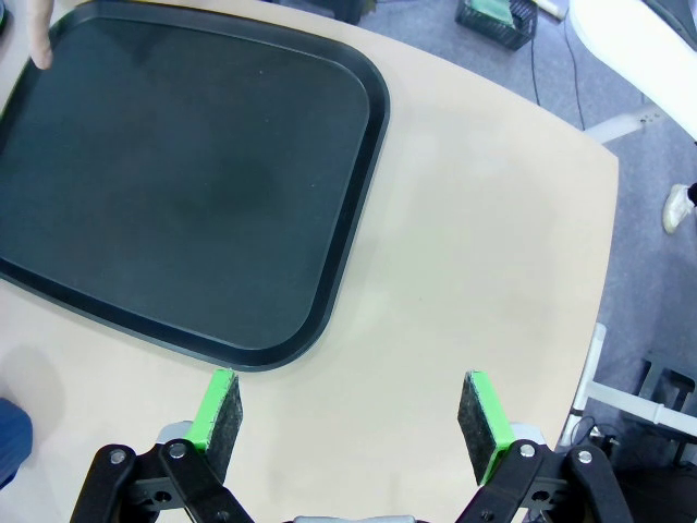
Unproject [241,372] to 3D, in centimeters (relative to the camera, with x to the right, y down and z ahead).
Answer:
(-7.9, 7.5, 27.5)

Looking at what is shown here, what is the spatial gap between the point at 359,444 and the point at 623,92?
198.4 centimetres

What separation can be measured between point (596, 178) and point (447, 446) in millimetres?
306

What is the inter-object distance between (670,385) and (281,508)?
1830mm

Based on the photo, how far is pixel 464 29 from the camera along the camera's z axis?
1271 mm

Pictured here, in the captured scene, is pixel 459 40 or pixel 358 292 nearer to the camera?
pixel 358 292

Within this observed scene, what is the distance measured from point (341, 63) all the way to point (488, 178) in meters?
0.160

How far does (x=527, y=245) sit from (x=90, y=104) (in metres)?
0.405

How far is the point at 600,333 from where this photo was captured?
1.285 metres

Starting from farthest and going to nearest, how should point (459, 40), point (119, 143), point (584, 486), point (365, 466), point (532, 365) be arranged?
point (459, 40) > point (532, 365) > point (365, 466) > point (119, 143) > point (584, 486)

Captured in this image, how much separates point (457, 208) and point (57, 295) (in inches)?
13.33

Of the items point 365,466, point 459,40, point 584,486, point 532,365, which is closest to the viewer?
point 584,486

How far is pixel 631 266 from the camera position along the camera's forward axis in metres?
1.356

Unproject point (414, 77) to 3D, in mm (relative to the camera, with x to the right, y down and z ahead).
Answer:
(57, -168, 314)

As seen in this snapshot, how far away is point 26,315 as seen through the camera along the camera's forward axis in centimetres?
25.6

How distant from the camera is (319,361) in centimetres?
29.9

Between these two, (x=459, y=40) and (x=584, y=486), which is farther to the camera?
(x=459, y=40)

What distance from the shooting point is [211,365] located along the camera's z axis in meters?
0.285

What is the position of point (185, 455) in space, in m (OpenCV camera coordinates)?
(-0.043, 0.048, 0.088)

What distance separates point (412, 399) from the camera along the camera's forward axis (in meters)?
0.311

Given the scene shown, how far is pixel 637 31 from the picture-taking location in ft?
1.222

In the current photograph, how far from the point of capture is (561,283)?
0.337 meters

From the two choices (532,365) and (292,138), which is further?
(532,365)
